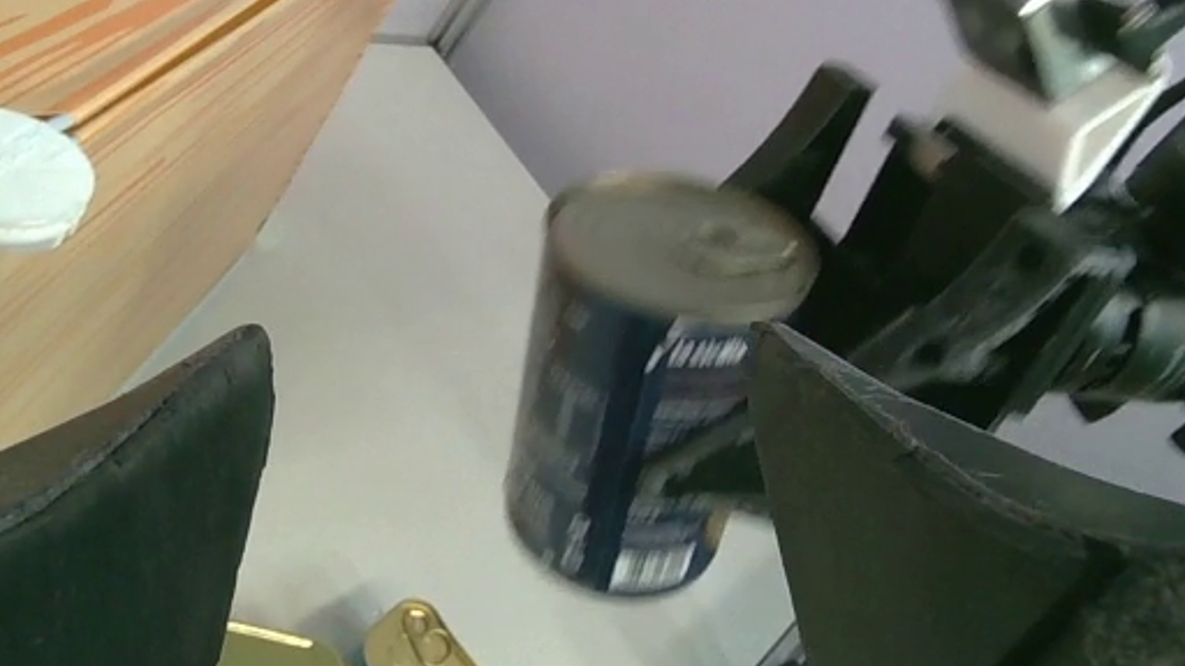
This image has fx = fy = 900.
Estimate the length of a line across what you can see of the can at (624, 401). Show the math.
Actual size ≈ 12.3 cm
Edges: (562, 574), (703, 184)
Size in pixels = √((703 - 562)² + (574 - 184)²) = 415 px
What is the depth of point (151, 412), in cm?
10.5
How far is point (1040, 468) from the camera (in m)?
0.09
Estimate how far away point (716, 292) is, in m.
0.23
